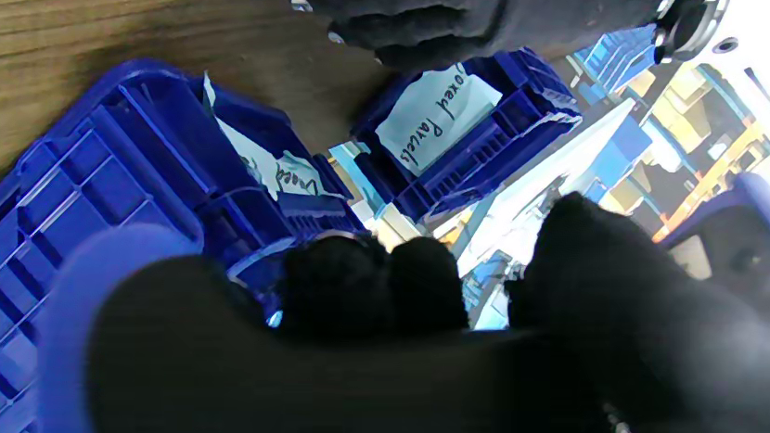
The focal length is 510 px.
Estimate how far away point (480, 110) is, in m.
0.527
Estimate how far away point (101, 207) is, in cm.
26.1
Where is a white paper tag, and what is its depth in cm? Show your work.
Position in the image: (449, 99)
Edges: (389, 151), (476, 75)
Apparent span = sqrt((476 - 389)^2 + (151 - 75)^2) = 116 px
Real span ≈ 12.9 cm
Distance = focal length * real span / apparent span = 510 * 12.9 / 116 = 56.7 cm
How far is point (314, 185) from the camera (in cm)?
42.2
